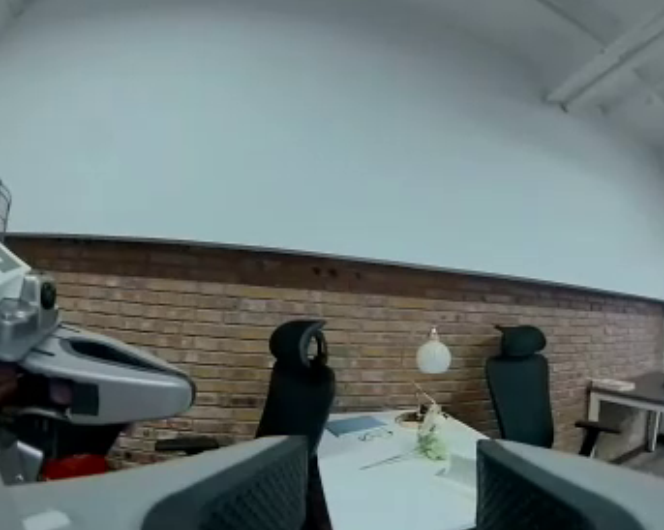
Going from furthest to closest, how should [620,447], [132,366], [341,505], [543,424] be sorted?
[620,447] → [543,424] → [341,505] → [132,366]

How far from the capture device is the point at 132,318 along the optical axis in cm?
121.4

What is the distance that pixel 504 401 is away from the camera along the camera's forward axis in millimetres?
1078

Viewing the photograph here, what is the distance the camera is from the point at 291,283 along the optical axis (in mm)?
1318

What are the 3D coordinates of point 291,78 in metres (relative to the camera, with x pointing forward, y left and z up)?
(1.347, 0.220, 0.903)

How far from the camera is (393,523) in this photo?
0.438 metres

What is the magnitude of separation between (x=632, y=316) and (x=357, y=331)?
2.250 m

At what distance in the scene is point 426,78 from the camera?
57.71 inches

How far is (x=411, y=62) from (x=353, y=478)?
1.922 metres

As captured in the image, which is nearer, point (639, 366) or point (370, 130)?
point (370, 130)

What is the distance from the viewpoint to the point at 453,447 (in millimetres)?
782

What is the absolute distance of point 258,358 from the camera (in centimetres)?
123.8

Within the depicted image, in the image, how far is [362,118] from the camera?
53.41 inches

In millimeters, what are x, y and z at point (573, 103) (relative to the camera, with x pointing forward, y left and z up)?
(1557, -1648, 1232)

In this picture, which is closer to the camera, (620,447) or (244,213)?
(244,213)

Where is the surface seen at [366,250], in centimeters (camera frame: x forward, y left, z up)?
(124.2, -14.5, 6.3)

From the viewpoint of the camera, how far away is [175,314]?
1.238m

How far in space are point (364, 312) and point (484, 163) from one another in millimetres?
1022

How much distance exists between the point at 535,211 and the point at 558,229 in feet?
0.677

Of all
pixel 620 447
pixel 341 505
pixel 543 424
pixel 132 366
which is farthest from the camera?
pixel 620 447

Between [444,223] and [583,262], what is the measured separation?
103.1 cm

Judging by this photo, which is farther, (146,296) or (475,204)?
(475,204)

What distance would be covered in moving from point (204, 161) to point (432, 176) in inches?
40.41
